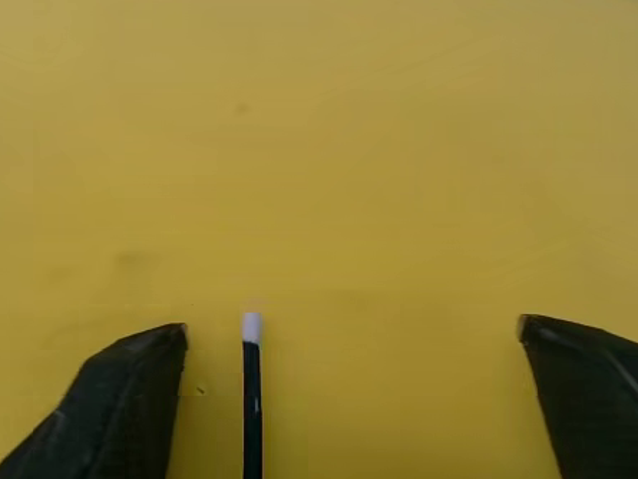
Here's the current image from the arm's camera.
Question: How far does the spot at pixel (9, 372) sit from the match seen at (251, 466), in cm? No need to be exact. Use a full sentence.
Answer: The distance separating the match seen at (251, 466) and the spot at pixel (9, 372) is roughly 4 centimetres.

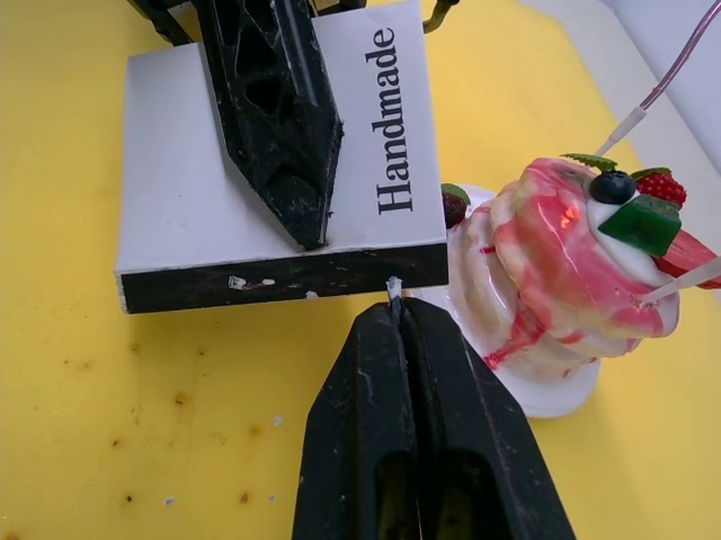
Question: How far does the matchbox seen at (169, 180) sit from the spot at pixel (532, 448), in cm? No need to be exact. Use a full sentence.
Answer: The distance separating the spot at pixel (532, 448) and the matchbox seen at (169, 180) is roughly 10 centimetres.

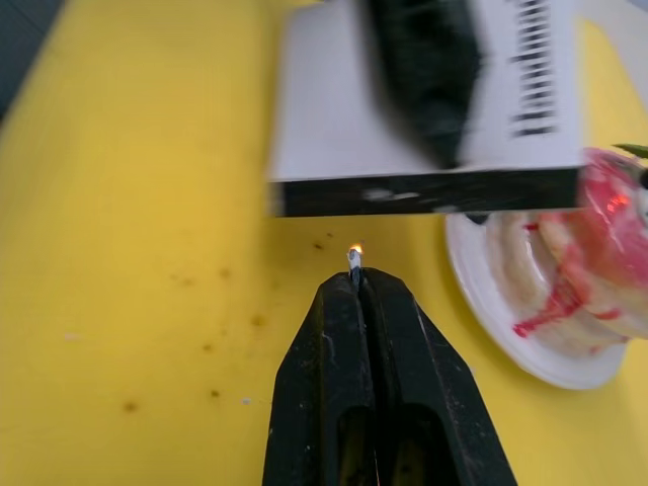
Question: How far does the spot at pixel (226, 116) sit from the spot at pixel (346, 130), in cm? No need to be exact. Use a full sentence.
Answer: The distance separating the spot at pixel (346, 130) and the spot at pixel (226, 116) is roughly 8 centimetres.

